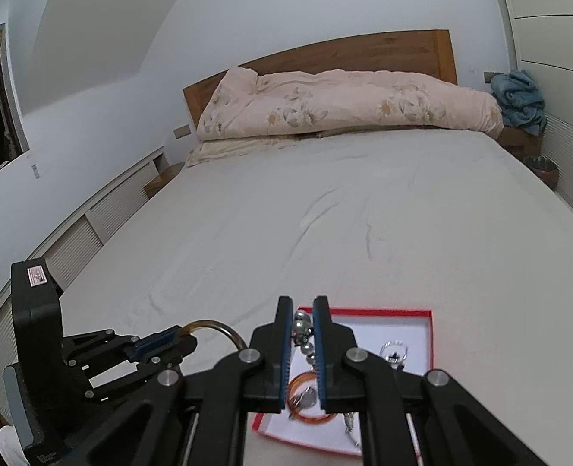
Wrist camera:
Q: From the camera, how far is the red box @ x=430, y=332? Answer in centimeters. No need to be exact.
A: Its depth is about 31 cm.
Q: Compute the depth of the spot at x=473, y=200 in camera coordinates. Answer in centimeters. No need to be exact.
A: Looks like 54 cm.
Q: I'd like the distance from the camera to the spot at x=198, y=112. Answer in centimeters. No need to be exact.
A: It's 176 cm away.
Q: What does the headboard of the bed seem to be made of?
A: Brown wood
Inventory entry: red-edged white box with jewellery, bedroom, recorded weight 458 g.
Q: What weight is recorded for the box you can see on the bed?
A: The recorded weight is 458 g.
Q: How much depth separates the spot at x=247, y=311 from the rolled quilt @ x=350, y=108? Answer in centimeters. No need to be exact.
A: Close to 63 cm.
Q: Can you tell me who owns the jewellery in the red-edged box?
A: I can't tell from the photo who owns the jewellery.
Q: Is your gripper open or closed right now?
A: Nearly closed
